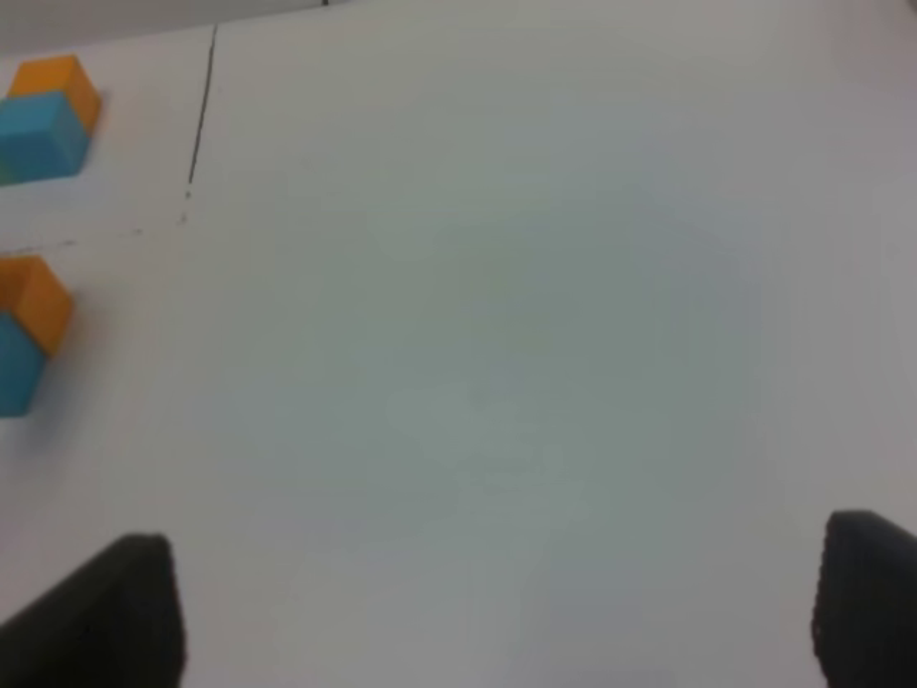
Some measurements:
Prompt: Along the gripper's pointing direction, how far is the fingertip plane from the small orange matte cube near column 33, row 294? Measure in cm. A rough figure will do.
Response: About 31 cm

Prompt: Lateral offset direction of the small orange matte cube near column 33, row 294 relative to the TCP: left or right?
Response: Left

